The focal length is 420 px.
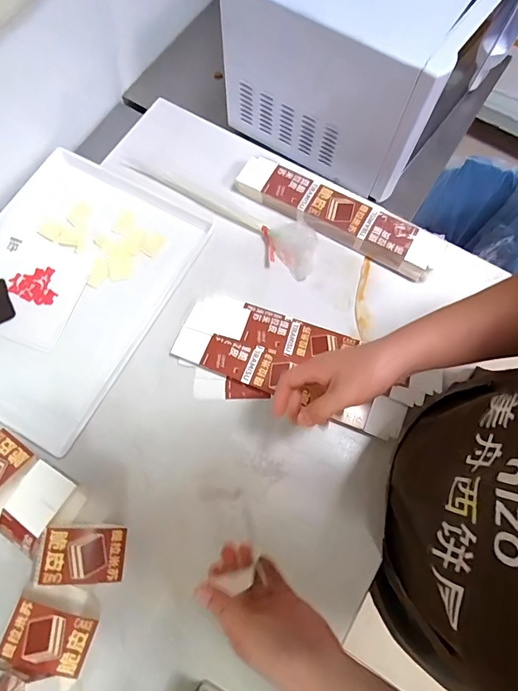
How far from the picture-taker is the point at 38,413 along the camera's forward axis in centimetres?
60.5

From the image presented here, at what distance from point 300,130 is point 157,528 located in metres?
0.656

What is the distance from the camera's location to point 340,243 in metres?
0.693

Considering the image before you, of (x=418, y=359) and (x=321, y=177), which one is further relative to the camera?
(x=321, y=177)

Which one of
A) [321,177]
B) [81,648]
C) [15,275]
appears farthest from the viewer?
[321,177]

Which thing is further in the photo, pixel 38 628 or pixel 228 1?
pixel 228 1

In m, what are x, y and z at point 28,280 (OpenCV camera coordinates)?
(-0.370, -0.104, 0.663)

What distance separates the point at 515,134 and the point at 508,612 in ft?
6.197

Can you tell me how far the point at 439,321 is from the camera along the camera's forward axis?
0.410 metres

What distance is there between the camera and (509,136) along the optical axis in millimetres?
1675

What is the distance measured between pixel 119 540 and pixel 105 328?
0.307 metres

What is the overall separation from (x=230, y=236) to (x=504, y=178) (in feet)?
2.850

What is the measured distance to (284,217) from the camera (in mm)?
708

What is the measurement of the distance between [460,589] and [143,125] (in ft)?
2.685

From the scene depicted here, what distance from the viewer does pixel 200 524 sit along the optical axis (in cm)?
57.8

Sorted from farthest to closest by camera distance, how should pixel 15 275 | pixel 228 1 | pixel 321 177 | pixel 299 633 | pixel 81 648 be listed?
pixel 321 177, pixel 15 275, pixel 228 1, pixel 81 648, pixel 299 633

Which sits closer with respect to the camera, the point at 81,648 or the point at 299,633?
the point at 299,633

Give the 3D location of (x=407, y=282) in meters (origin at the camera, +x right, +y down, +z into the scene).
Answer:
(0.237, -0.100, 0.670)

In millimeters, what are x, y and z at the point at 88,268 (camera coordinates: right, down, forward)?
(-276, -124, 667)

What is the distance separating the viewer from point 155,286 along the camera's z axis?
0.677 metres

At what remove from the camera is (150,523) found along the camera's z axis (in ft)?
1.883

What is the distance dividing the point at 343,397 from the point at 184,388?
0.916 feet

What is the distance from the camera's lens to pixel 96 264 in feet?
2.193
